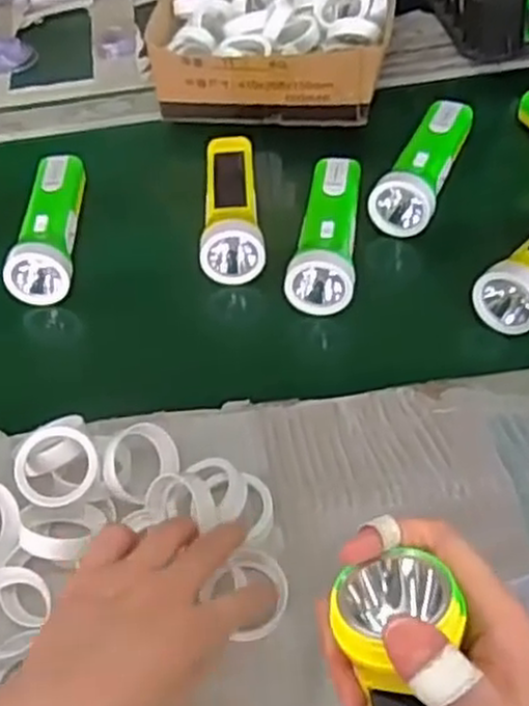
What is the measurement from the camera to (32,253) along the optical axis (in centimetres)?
61.2

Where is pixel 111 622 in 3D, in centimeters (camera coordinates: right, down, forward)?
(-7.1, 12.5, 34.9)

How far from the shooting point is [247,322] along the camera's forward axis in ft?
2.210

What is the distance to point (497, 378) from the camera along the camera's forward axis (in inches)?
22.19

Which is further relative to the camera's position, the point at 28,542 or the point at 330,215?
the point at 330,215

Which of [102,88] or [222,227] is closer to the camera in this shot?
[222,227]

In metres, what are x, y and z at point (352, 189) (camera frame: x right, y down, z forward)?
(0.072, -0.134, 0.660)

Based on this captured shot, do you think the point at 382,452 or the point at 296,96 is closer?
the point at 382,452

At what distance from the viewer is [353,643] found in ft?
0.972

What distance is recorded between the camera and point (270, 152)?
2.513 ft

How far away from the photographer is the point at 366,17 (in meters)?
0.717

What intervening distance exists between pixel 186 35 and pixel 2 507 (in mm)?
476

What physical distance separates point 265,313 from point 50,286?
0.592ft

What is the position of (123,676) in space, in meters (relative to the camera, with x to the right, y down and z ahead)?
(-0.064, 0.147, 0.341)

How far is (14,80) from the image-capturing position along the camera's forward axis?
31.67 inches

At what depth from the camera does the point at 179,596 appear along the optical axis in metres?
0.376

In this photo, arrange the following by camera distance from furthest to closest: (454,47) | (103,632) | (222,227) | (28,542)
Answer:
1. (454,47)
2. (222,227)
3. (28,542)
4. (103,632)

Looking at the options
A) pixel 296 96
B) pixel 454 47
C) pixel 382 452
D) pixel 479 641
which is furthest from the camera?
pixel 454 47

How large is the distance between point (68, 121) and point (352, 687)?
2.020ft

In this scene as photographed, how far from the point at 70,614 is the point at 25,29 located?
0.703 meters

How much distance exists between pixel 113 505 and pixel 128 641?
14.9cm

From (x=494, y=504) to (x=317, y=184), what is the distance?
0.307m

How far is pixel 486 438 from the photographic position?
1.727 feet
